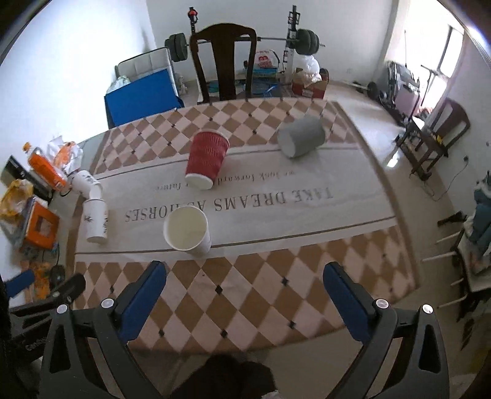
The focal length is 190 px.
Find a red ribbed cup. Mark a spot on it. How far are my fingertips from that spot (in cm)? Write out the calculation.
Where the fingertips would meet: at (245, 260), depth ≈ 12.9 cm
Red ribbed cup: at (210, 146), depth ≈ 37.6 cm
Ahead = object depth - fingertip depth = 37.6 - 12.9 = 24.7 cm
Right of the fingertips ≈ -7.1 cm
Down from the fingertips ≈ -16.6 cm
Total distance = √(ahead² + right² + down²) = √(24.7² + (-7.1)² + (-16.6)²) = 30.6 cm
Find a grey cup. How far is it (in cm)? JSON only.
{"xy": [300, 136], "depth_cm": 38.7}
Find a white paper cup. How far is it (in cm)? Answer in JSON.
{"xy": [84, 182], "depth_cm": 36.4}
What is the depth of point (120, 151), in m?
0.483
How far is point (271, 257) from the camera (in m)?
0.342
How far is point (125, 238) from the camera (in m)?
0.359
